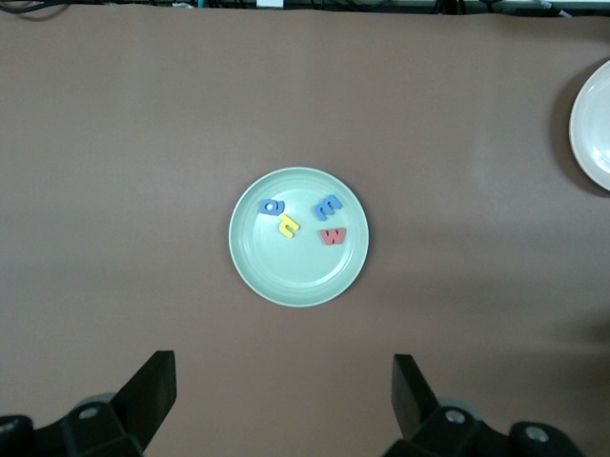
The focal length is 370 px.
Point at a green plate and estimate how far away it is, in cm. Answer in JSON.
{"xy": [299, 270], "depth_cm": 54.9}
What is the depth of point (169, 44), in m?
0.547
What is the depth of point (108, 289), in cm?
57.5
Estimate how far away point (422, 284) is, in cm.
54.7
